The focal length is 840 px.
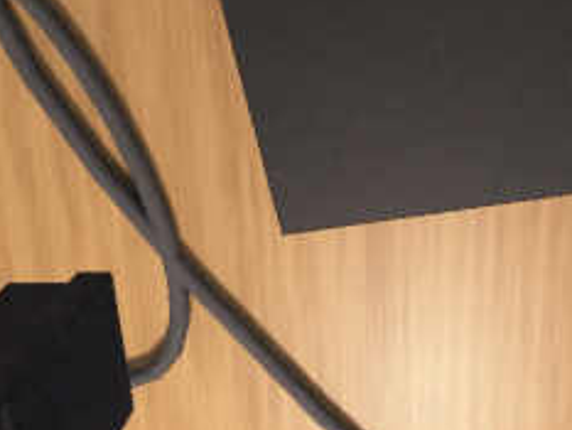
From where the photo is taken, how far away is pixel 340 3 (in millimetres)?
159

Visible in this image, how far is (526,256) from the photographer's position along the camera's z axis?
9.69 inches

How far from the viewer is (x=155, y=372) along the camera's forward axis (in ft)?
0.925

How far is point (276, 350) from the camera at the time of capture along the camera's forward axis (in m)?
0.277

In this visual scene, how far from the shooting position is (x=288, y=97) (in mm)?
169

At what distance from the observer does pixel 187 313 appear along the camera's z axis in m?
0.273

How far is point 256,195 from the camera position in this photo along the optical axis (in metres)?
0.256

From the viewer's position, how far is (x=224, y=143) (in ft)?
0.824

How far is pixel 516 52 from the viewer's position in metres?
0.155
